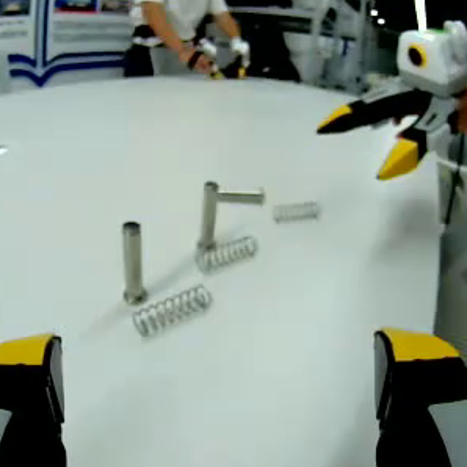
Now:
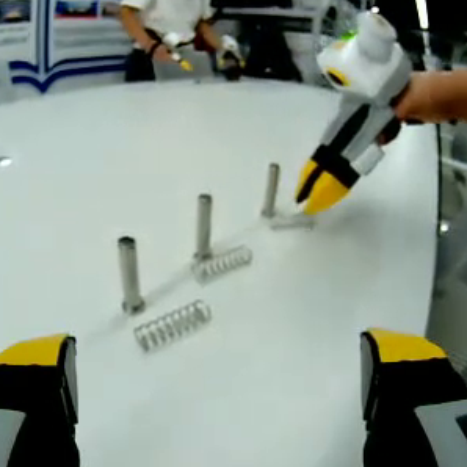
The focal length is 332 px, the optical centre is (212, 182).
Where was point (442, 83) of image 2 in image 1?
moved
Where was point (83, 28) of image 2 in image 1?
[82, 23]
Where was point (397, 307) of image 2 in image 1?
[402, 302]
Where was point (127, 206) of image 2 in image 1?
[128, 198]
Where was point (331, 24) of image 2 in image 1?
[331, 25]
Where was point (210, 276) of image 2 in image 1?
[214, 267]
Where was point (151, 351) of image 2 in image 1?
[151, 337]
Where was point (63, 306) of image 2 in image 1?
[62, 294]
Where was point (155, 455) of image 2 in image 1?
[161, 451]
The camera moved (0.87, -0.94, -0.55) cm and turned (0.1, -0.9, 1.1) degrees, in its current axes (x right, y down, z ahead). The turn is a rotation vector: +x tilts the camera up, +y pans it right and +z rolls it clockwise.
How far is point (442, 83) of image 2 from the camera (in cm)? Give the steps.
Same point in image 1: it moved, so can't triangulate
Depth by eye ≈ 26.6 cm
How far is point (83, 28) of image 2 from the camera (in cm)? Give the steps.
Same point in image 1: (82, 23)
Lens distortion: too large to triangulate
Depth by eye ≈ 220.0 cm
